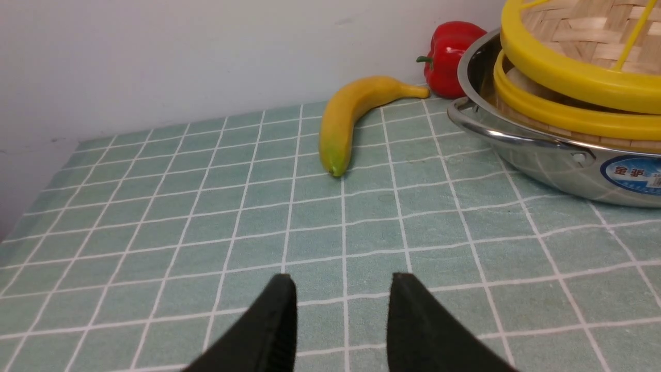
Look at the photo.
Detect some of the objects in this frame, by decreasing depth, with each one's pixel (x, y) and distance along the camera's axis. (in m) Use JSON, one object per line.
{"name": "yellow banana", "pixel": [353, 100], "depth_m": 0.482}
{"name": "red bell pepper", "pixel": [450, 40], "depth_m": 0.478}
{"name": "stainless steel pot", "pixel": [592, 171], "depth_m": 0.314}
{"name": "yellow rimmed bamboo steamer", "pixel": [588, 71], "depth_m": 0.295}

